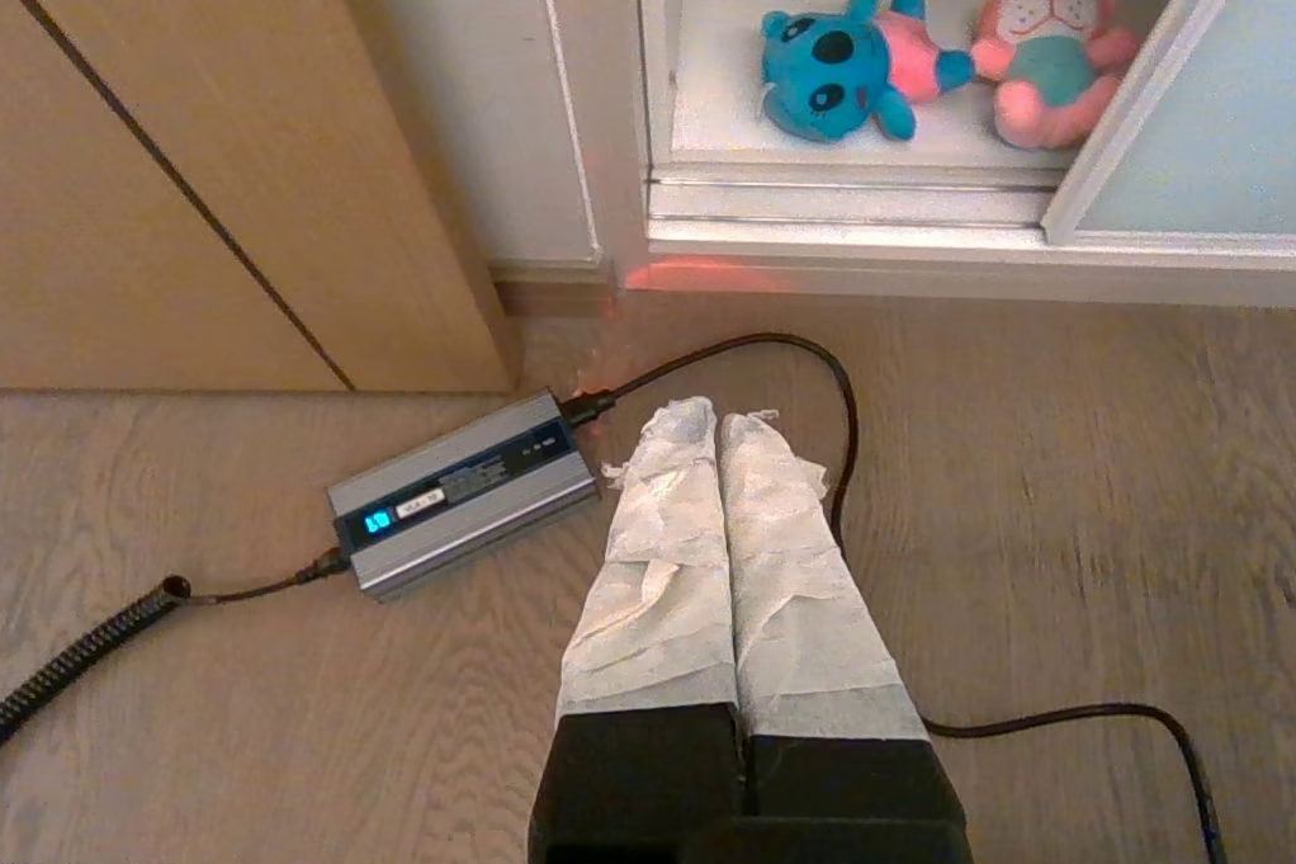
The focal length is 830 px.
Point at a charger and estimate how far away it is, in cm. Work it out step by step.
Location: (464, 487)
Edges: (339, 549), (574, 441)
Size in the image = sqrt((574 - 339)**2 + (549 - 441)**2) = 259 px
True size ~ 23.0 cm
Depth = focal length * true size / size in the image = 830 * 23.0 / 259 = 73.7 cm
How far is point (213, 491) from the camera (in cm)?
82.4
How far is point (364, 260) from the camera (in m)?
0.620
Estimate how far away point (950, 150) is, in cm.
81.4
